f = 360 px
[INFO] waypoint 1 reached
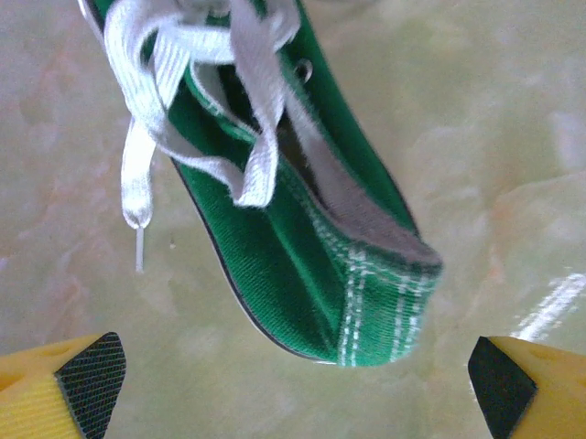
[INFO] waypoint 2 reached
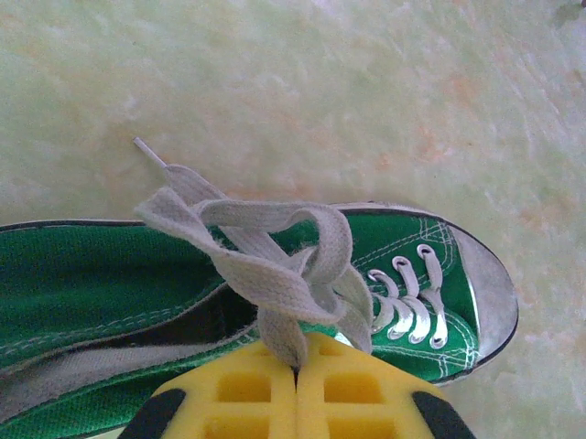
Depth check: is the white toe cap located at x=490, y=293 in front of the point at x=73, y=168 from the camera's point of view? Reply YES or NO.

NO

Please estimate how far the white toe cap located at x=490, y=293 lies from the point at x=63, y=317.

0.187 m or so.

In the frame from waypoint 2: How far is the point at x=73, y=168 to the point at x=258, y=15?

That's roughly 0.127 m.

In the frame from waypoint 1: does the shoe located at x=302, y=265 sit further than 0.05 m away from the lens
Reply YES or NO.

YES

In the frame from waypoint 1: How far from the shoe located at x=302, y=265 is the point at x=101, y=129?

Around 0.119 m, point to point.

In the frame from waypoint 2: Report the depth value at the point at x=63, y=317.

Around 0.090 m.

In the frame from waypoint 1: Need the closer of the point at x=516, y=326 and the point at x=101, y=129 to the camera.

It looks like the point at x=516, y=326 is nearer.

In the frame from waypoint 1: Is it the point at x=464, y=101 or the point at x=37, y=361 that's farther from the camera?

That's the point at x=464, y=101.

